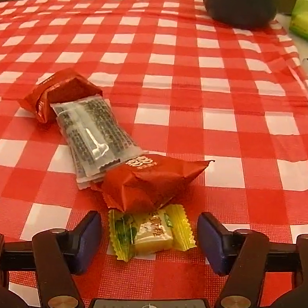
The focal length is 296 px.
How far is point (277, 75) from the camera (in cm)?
28.9
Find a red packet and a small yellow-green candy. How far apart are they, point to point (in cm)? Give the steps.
Red packet: pixel (59, 96), depth ~ 23.2 cm
Small yellow-green candy: pixel (150, 234), depth ~ 15.4 cm
Gap in the image plane ~ 11.5 cm
Depth gap = 23.2 - 15.4 = 7.8 cm
Total distance = sqrt(gap in the image plane**2 + depth gap**2) = sqrt(11.5**2 + 7.8**2) = 13.9 cm
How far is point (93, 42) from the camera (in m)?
0.356
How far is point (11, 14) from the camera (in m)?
0.489
